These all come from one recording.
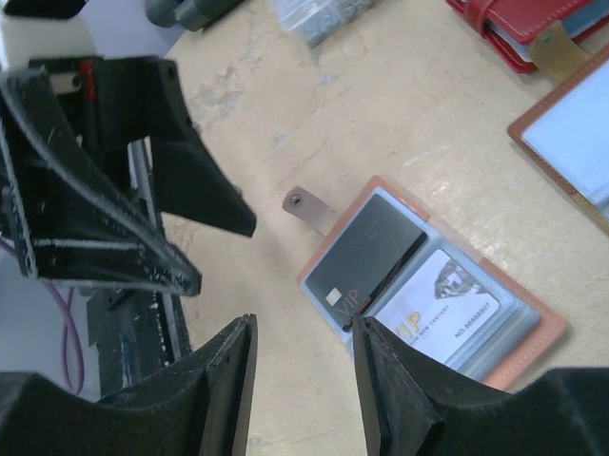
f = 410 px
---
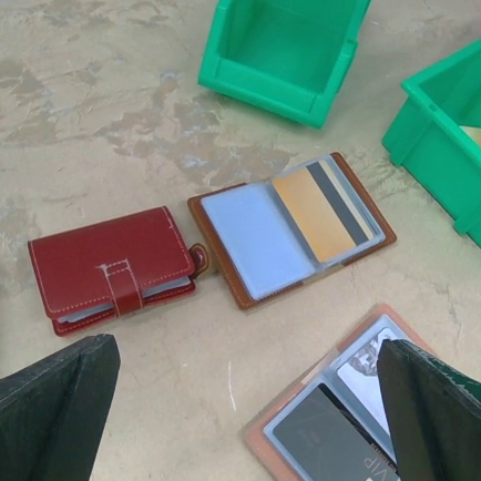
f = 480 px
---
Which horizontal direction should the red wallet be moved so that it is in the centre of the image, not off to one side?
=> right
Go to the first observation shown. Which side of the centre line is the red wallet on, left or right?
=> right
